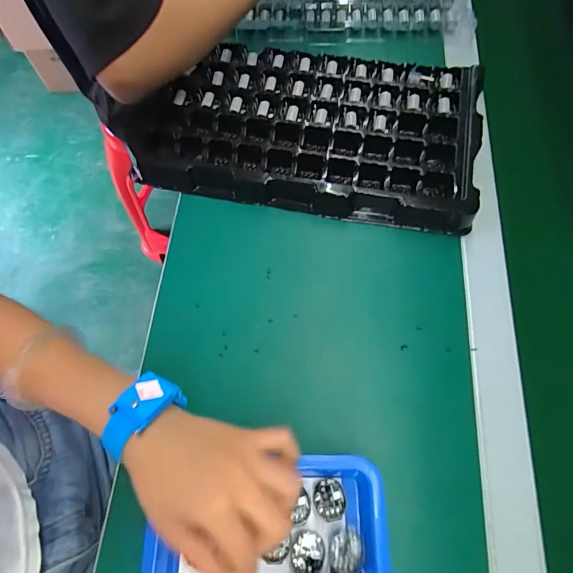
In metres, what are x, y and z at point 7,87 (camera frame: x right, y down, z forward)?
(-0.988, -0.705, 1.415)

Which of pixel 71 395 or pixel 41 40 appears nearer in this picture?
pixel 71 395

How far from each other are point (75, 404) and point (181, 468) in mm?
96

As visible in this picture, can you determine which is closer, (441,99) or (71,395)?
(71,395)

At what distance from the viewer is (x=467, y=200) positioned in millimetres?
383

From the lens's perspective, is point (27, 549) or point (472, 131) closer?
point (27, 549)

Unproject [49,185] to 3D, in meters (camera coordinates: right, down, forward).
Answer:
(-0.750, -0.321, 1.268)

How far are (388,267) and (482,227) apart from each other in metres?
0.105

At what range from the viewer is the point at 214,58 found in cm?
47.9

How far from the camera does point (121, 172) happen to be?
863mm

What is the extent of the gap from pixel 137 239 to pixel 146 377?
39.31 inches

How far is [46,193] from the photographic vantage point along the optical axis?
49.04 inches

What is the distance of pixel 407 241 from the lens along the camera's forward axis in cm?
40.5

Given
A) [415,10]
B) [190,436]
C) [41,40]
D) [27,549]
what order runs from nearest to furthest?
[190,436], [27,549], [415,10], [41,40]

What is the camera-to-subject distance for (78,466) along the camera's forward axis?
39.7 centimetres

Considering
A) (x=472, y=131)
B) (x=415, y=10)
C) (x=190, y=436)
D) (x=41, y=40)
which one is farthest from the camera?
(x=41, y=40)

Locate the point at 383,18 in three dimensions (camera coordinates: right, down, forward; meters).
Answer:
(0.123, -0.340, 0.507)

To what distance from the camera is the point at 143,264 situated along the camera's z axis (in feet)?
3.770

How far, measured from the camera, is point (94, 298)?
3.771ft

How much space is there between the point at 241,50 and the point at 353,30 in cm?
14.7

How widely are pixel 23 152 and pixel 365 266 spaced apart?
1371mm

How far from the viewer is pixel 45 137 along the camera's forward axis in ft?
4.341

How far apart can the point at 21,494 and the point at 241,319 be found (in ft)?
0.786
